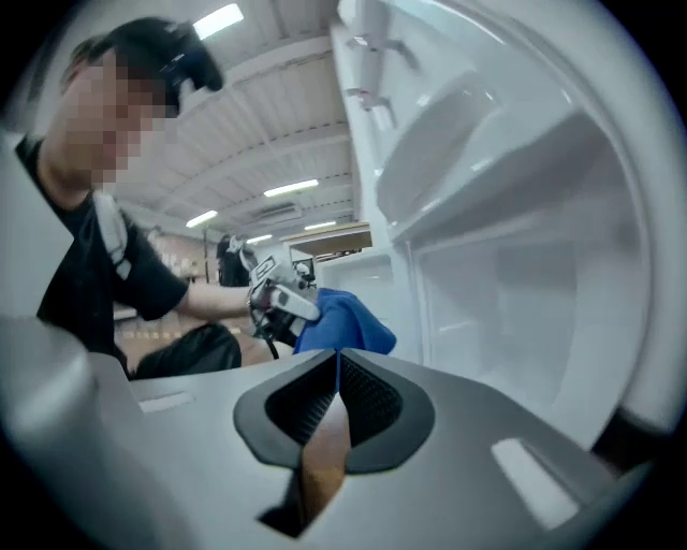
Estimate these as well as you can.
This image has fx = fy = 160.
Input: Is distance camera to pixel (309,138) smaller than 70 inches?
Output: no
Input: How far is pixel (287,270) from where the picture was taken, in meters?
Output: approximately 0.30 meters
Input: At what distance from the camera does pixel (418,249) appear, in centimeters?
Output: approximately 26 centimeters
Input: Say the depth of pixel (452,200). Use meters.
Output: approximately 0.11 meters
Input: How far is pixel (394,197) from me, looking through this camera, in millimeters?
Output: approximately 178 millimeters
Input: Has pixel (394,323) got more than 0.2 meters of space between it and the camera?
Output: yes
